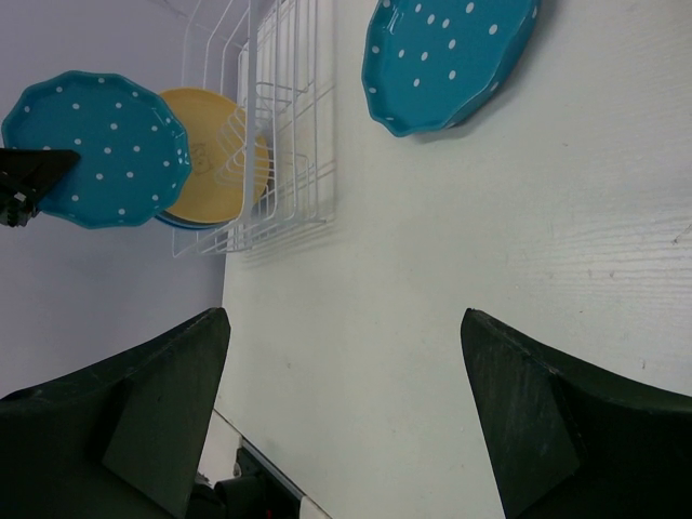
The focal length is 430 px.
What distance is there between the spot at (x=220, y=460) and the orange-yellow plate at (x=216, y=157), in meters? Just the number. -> 0.514
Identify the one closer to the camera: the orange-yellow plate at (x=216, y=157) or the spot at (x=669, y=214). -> spot at (x=669, y=214)
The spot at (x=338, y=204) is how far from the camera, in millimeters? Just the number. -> 495
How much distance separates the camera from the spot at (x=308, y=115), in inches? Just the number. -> 22.7
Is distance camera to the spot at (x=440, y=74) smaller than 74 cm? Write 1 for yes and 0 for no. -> 1
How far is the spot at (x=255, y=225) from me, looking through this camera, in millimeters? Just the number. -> 688
